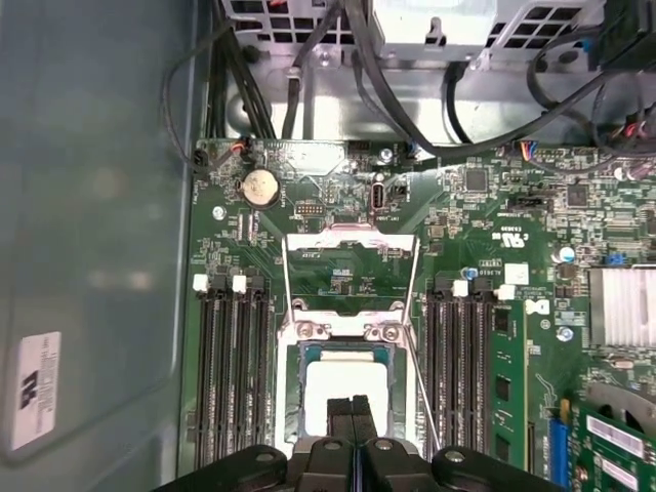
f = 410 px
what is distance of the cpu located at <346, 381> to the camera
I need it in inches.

8.4 inches

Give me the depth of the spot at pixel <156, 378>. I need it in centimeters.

19.6 centimeters

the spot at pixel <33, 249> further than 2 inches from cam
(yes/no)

Yes

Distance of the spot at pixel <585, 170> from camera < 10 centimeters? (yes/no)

No

